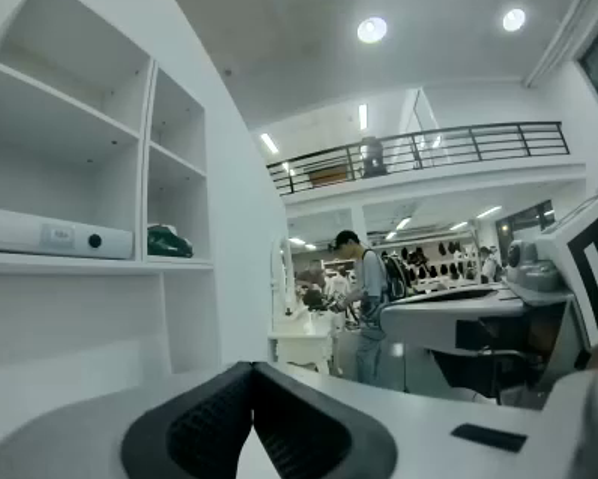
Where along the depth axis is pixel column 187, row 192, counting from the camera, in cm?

I'd say 73 cm.

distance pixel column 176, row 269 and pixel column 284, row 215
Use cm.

About 244 cm, straight-line.

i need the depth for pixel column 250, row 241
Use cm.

Maybe 163 cm.

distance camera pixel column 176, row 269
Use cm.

Depth: 53 cm.

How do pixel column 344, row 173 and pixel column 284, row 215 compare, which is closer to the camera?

Pixel column 284, row 215, it seems.

